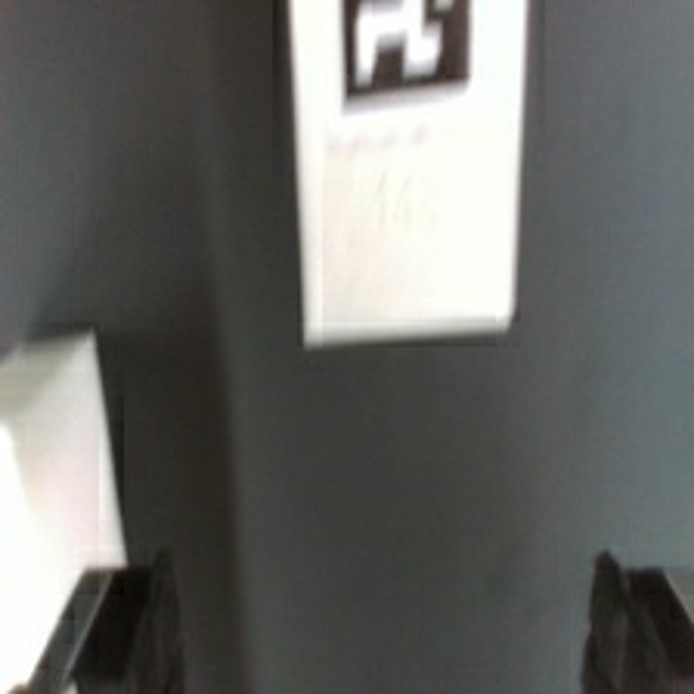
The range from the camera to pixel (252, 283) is 12 centimetres.
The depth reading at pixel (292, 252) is 12 centimetres.
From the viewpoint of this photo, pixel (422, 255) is 8 centimetres away.
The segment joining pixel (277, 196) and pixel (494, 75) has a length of 6 centimetres.
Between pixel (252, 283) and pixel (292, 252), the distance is 1 centimetre.
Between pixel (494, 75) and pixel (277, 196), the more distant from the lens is pixel (277, 196).
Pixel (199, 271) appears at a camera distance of 12 centimetres.
